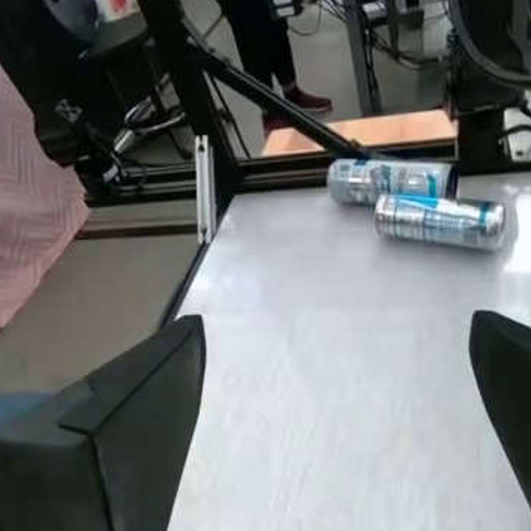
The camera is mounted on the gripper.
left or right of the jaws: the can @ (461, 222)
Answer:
right
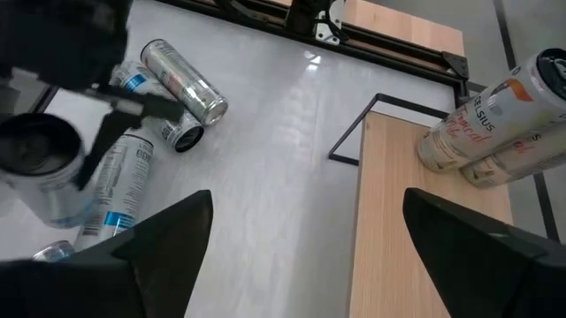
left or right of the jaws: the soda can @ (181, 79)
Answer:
left
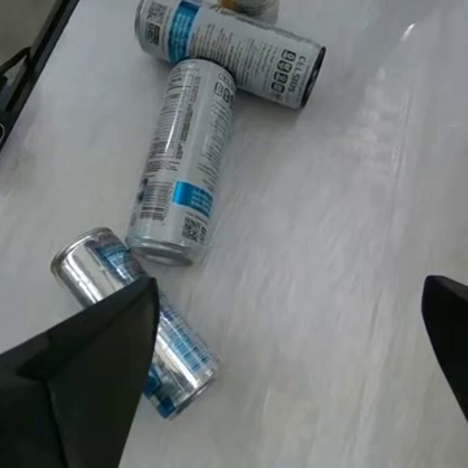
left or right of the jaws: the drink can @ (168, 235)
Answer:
left
